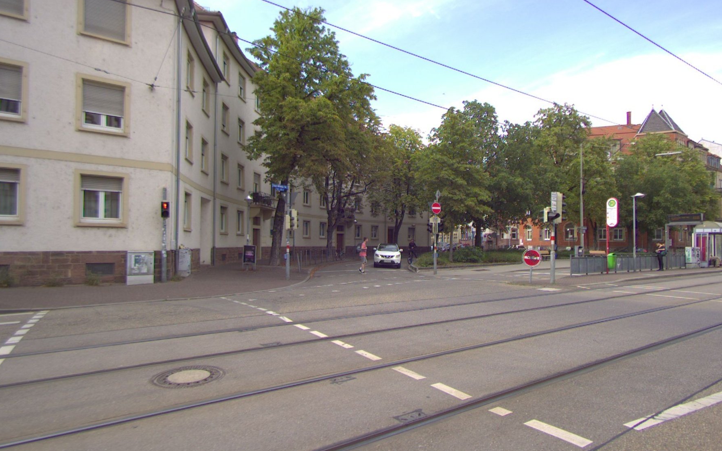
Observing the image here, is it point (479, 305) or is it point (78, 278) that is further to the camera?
point (78, 278)

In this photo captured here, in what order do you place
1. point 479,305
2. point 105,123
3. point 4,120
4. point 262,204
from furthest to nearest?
point 262,204, point 105,123, point 4,120, point 479,305

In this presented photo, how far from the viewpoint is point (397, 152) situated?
4364 cm

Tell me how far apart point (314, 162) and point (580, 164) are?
3029cm

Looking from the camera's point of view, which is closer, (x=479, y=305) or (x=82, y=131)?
(x=479, y=305)

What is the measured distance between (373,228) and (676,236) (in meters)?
44.3

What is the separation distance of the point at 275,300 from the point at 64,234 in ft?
25.8

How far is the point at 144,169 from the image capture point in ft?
46.6

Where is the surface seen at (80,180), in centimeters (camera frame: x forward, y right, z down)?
(1330, -922, -141)

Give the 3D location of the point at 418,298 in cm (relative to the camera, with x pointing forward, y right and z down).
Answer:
(1041, 152, 182)

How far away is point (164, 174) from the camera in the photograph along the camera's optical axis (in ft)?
47.7

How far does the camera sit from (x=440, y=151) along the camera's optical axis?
30.0m

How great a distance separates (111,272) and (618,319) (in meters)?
14.6

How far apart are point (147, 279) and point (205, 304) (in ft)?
17.9

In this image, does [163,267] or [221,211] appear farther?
[221,211]

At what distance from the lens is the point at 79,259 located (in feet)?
42.8

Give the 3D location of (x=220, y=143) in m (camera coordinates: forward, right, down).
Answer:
(24.48, -8.52, -4.77)

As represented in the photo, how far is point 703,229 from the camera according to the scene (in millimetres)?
26206

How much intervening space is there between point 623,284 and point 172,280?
53.1ft

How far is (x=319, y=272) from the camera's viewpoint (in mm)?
20885

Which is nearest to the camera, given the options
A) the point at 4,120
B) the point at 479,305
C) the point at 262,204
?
the point at 479,305

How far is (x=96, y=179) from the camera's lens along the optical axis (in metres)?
13.5

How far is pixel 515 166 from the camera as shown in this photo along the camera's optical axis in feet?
122
